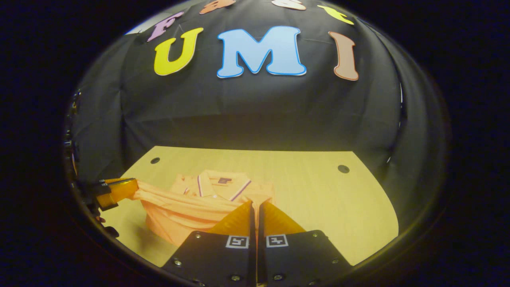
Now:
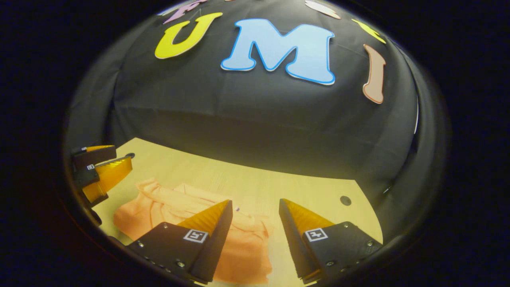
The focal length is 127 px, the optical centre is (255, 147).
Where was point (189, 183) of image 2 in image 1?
[211, 168]
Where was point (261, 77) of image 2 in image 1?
[250, 78]
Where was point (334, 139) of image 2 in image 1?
[320, 117]
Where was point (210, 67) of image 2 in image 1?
[209, 77]
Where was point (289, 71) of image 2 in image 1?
[269, 70]
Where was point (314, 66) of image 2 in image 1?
[287, 62]
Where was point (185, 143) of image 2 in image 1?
[200, 141]
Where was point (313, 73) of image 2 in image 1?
[288, 68]
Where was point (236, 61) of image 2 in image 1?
[228, 70]
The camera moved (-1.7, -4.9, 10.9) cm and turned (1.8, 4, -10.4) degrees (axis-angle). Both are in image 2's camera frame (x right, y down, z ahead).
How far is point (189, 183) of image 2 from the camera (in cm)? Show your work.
Match in image 1: (211, 168)
Lens distortion: too large to triangulate
Estimated depth ≈ 32.2 cm
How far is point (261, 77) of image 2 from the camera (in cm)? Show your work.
Match in image 1: (250, 78)
Lens distortion: too large to triangulate
Estimated depth ≈ 31.8 cm
